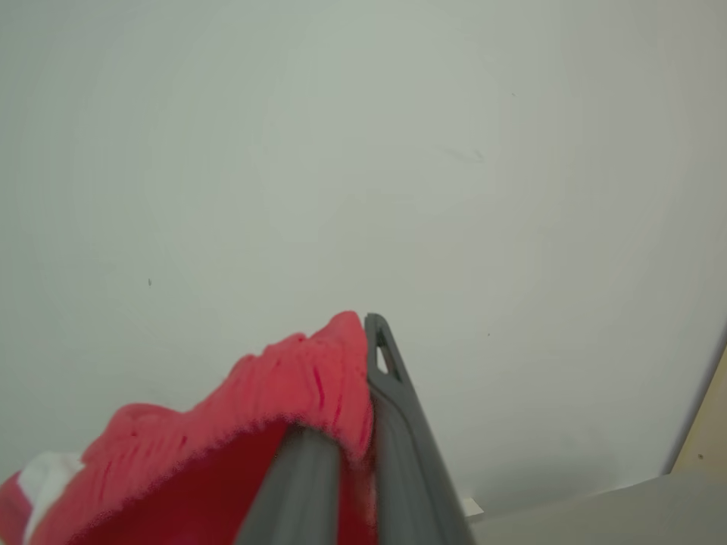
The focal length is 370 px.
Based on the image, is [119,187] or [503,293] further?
[503,293]

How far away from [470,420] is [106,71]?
0.713 metres

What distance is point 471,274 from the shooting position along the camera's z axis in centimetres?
57.4

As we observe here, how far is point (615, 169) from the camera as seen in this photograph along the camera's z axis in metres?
0.586

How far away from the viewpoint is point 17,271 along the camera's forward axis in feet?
1.302

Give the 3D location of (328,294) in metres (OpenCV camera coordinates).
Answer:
(-0.051, 0.031, 0.515)

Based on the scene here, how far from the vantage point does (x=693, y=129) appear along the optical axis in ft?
1.920

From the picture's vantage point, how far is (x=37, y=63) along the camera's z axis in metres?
0.369

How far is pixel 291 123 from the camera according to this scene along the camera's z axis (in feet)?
1.490

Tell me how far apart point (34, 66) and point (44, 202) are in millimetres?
136

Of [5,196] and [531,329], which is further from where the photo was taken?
[531,329]

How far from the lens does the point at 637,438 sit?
760 mm

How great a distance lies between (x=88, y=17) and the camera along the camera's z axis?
37.5 centimetres

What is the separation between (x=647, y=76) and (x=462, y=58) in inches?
11.68

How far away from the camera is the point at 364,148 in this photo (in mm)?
487

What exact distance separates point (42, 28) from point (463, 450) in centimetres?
82.2

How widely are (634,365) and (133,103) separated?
2.980 feet

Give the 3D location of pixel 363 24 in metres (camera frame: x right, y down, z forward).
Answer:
(-0.001, -0.294, 0.453)

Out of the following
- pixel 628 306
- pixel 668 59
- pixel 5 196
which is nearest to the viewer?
pixel 5 196

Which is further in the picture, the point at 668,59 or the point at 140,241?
the point at 668,59

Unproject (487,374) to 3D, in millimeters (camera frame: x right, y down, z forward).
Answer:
(214, 178, 630)

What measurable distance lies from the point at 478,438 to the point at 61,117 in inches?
29.99

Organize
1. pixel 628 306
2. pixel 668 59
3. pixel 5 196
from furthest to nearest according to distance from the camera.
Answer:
pixel 628 306
pixel 668 59
pixel 5 196
